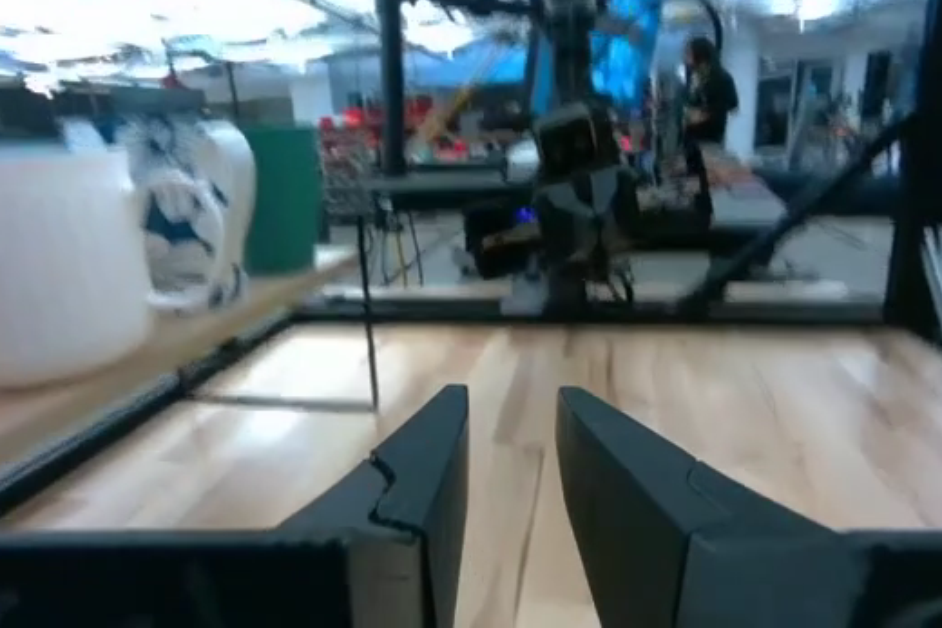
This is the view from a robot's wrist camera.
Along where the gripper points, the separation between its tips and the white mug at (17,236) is 4 in.
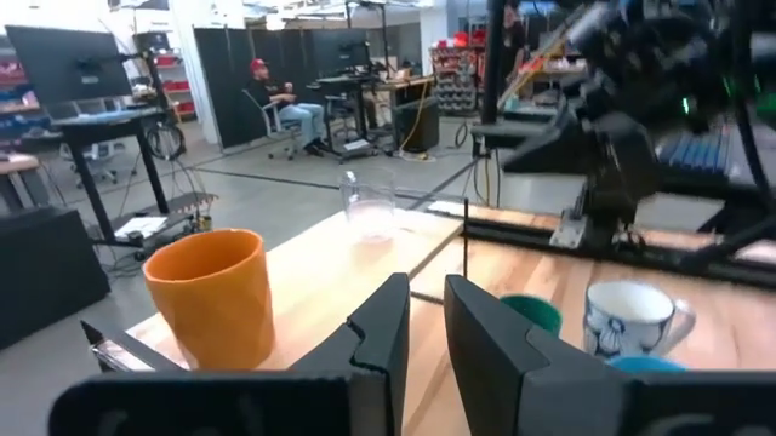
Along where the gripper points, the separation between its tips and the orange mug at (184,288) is 5 in.
